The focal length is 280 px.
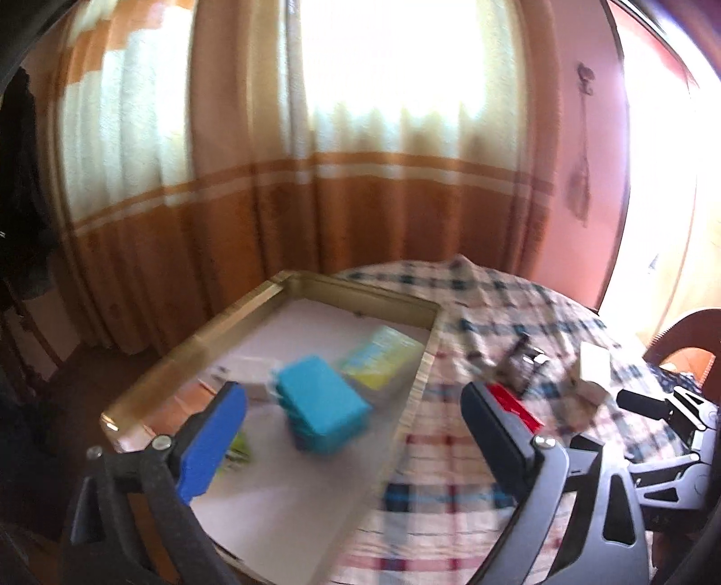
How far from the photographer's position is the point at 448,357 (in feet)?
0.93

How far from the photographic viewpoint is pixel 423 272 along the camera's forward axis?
441 mm

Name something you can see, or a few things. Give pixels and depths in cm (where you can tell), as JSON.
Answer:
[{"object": "chair", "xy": [685, 333]}, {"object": "gold-rimmed tray", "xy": [198, 341], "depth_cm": 22.6}, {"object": "white box", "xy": [248, 371], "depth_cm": 22.7}, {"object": "teal block", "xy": [320, 405], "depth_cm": 16.5}, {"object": "yellow-green packet", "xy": [378, 357], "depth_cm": 23.6}]

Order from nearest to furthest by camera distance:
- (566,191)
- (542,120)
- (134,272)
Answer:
(542,120), (566,191), (134,272)

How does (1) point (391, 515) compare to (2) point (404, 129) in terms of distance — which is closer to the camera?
(1) point (391, 515)

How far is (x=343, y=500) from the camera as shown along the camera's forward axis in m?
0.15

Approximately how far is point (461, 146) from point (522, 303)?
426mm

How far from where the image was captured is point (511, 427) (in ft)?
0.24

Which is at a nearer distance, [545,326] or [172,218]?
[545,326]

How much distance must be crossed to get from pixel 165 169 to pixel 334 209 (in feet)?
1.77

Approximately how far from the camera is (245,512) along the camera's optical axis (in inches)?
5.43

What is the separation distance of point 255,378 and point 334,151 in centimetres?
56.1

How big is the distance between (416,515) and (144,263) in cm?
104.0

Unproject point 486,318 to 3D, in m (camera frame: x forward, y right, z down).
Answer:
(0.340, 0.180, 0.015)

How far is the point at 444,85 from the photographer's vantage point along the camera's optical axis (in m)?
0.47

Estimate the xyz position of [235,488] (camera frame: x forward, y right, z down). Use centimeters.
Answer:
(15.2, -8.3, 12.9)

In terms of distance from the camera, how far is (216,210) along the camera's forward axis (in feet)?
1.92

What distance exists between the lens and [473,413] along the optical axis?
3.75 inches
